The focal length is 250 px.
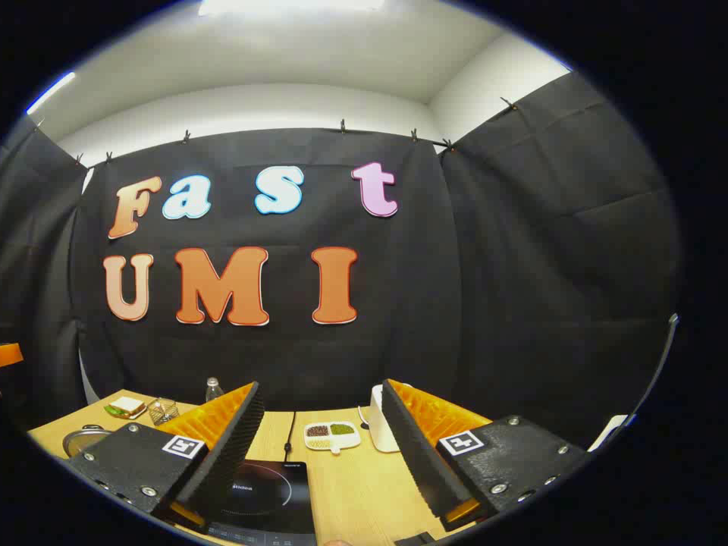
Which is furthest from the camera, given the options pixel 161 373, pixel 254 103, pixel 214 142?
pixel 254 103

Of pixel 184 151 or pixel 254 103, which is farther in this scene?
pixel 254 103

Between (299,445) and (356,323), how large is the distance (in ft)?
1.735

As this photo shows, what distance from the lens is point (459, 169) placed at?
3.477 feet

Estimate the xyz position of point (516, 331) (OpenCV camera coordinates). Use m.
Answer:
(0.595, 0.236, 0.762)

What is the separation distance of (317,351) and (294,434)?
1.173ft

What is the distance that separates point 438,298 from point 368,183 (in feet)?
2.041

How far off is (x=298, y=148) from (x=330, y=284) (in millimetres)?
711

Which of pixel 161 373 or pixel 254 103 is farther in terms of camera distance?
pixel 254 103

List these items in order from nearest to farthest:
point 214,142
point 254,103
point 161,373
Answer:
point 161,373, point 214,142, point 254,103

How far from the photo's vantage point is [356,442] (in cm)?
50.3

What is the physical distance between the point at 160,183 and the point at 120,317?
2.240 ft

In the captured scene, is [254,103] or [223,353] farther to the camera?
[254,103]

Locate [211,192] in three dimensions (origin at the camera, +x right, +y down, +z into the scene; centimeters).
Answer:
(-60.3, -38.4, 79.4)

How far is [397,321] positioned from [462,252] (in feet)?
1.527

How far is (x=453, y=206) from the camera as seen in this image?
1.098m

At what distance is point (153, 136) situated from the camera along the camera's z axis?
0.752 meters

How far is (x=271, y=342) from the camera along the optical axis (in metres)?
0.787

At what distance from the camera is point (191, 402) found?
66.8cm

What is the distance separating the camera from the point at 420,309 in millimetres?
945

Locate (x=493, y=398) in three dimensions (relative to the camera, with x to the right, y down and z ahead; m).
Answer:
(0.560, 0.557, 0.755)

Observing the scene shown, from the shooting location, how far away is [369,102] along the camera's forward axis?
4.354 feet

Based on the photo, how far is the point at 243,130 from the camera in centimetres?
96.2
